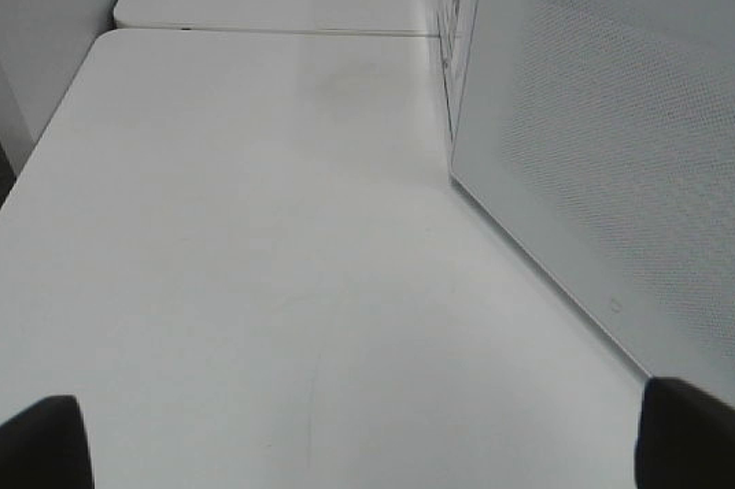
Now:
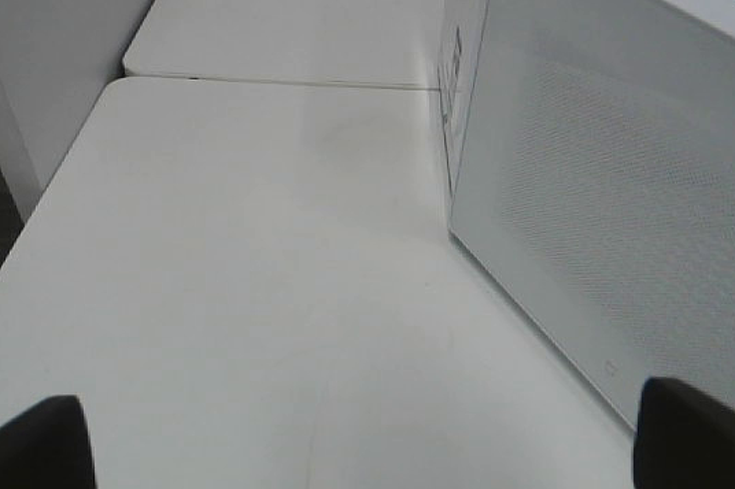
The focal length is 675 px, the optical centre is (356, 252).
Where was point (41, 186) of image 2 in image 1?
[33, 139]
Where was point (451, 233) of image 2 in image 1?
[453, 179]
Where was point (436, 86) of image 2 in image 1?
[436, 33]
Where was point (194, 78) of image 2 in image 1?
[186, 29]
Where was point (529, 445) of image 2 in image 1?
[534, 386]
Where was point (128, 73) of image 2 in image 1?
[118, 24]
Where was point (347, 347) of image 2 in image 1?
[348, 293]
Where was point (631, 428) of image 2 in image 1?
[637, 367]
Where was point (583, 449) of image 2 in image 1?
[588, 389]
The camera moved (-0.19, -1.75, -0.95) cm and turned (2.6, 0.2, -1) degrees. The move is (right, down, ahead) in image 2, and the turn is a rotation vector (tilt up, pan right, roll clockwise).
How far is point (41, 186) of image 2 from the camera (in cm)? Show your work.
Same point in image 1: (33, 139)
Lens distortion: small
Without the rotation = (33, 139) rotated by (-2.6, -0.2, 1) degrees = (34, 165)
Parallax in y = 165 - 186 = -21 px
Pixels from centre = 165 - 252 = -87 px
Depth = (focal length * move down - pixels from centre * move ahead) / parallax = (675 * (-1.75) - (-87) * (-0.95)) / (-21) = (-1181.25 - 82.65) / (-21) = -1263.9 / (-21) = 60.2 cm
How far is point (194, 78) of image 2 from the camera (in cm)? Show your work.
Same point in image 1: (186, 29)
Lens distortion: small
Without the rotation = (186, 29) rotated by (-2.6, -0.2, 1) degrees = (189, 59)
Parallax in y = 59 - 78 = -19 px
Pixels from centre = 59 - 252 = -193 px
Depth = (focal length * move down - pixels from centre * move ahead) / parallax = (675 * (-1.75) - (-193) * (-0.95)) / (-19) = (-1181.25 - 183.35) / (-19) = -1364.6 / (-19) = 71.8 cm
